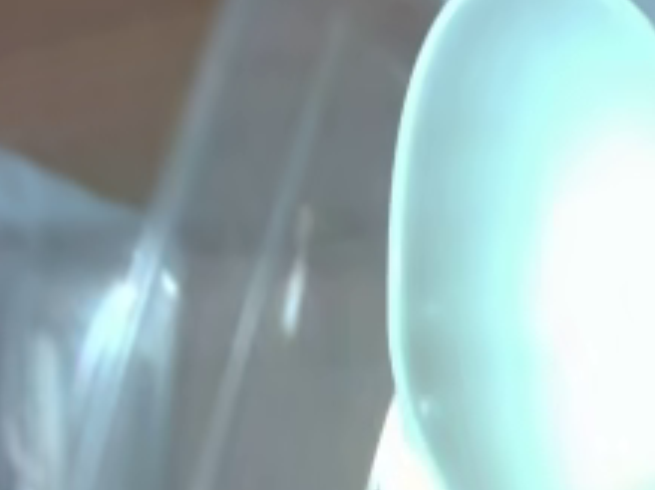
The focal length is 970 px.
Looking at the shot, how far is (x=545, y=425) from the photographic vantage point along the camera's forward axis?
90 mm

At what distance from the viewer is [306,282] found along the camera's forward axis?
0.313m

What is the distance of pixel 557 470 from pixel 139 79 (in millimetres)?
315

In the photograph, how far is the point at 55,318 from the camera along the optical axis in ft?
1.213

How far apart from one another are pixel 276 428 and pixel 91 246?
0.349 feet

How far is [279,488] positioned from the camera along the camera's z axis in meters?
0.301

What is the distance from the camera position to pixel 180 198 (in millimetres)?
352

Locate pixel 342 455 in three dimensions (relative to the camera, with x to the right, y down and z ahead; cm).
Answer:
(0.6, 6.2, 29.2)

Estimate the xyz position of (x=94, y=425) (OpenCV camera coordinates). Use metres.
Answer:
(-0.075, 0.061, 0.347)

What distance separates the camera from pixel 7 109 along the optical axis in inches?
16.29

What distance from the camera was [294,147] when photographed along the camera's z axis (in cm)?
32.3

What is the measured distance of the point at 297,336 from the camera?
0.311 m

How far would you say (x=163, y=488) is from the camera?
325 mm

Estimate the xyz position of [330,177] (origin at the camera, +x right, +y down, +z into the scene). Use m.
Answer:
(0.003, -0.021, 0.313)
